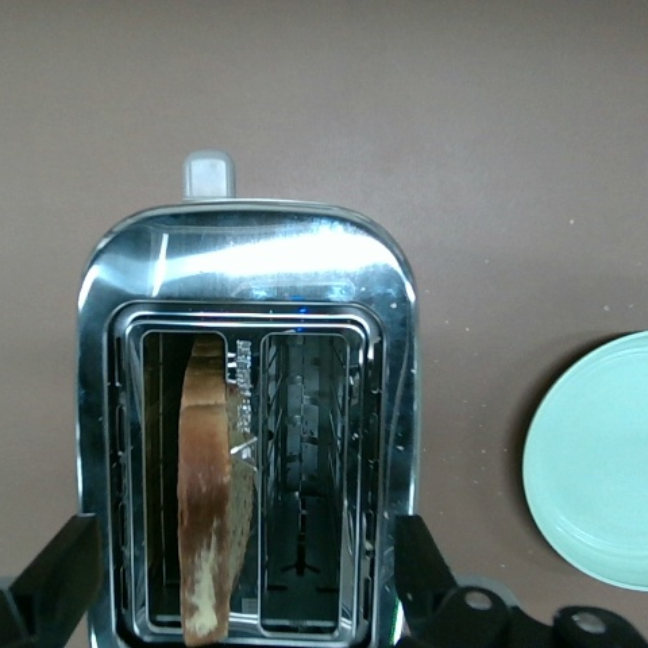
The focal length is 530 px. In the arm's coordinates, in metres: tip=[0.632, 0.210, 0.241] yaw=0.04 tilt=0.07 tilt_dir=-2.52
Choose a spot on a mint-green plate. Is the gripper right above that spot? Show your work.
Mint-green plate: pixel (617, 444)
Where the gripper would land: (269, 443)
Error right in the picture ≈ 0.252 m
Error up in the picture ≈ -0.058 m
Picture right, in the arm's axes = (cos(yaw), sin(yaw)) = (cos(0.04), sin(0.04)) = (0.999, 0.040)
Picture up, in the arm's axes = (-sin(yaw), cos(yaw)) = (-0.040, 0.999)
Move = error right · picture right + error up · picture up = 0.252 · (0.999, 0.040) + (-0.058) · (-0.040, 0.999) = (0.254, -0.048) m
Goal = tip + move = (0.632, 0.210) + (0.254, -0.048) = (0.886, 0.162) m
Distance to move = √(0.254² + (-0.048)²) = 0.258 m
Lined up (within 0.02 m)? 0.258 ≥ 0.02, so no
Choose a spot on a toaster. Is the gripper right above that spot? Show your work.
Toaster: pixel (299, 289)
Where the gripper would land: (269, 443)
Error right in the picture ≈ 0.015 m
Error up in the picture ≈ 0.071 m
Picture right, in the arm's axes = (cos(yaw), sin(yaw)) = (cos(0.04), sin(0.04)) = (0.999, 0.040)
Picture up, in the arm's axes = (-sin(yaw), cos(yaw)) = (-0.040, 0.999)
Move = error right · picture right + error up · picture up = 0.015 · (0.999, 0.040) + 0.071 · (-0.040, 0.999) = (0.012, 0.072) m
Goal = tip + move = (0.632, 0.210) + (0.012, 0.072) = (0.644, 0.282) m
Distance to move = √(0.012² + 0.072²) = 0.073 m
Lined up (within 0.02 m)? 0.073 ≥ 0.02, so no
